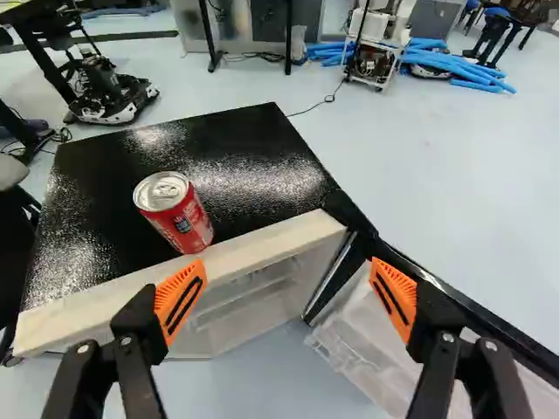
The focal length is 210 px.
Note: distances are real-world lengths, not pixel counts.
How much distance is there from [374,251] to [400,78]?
3223 mm

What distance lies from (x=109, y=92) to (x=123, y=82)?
0.834ft

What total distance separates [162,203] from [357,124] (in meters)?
2.108

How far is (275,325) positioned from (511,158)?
7.987ft

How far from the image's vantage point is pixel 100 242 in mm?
295

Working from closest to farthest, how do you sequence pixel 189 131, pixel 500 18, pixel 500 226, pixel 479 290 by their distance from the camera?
pixel 189 131
pixel 479 290
pixel 500 226
pixel 500 18

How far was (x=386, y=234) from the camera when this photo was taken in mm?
1286

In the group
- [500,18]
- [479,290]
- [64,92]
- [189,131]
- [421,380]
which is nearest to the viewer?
[421,380]

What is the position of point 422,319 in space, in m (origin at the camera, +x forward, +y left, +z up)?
(0.113, -0.074, -0.056)

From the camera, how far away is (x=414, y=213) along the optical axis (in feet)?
4.574

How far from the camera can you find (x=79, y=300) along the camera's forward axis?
24.7 centimetres

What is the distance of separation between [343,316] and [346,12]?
3423 millimetres

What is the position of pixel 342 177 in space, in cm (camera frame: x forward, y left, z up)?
(155.8, -41.2, 29.3)

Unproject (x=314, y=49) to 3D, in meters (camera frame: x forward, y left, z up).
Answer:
(2.609, -0.343, 2.108)

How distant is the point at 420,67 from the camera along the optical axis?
8.464 feet

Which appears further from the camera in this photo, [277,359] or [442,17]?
[442,17]

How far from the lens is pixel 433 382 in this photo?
0.085 m

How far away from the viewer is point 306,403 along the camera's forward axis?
31.62 inches

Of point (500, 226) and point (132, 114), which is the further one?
point (132, 114)

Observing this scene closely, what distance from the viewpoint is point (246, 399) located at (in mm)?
803

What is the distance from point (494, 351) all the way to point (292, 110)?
226.2 centimetres

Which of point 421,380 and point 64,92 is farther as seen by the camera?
point 64,92

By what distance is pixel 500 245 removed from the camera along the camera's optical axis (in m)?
1.280
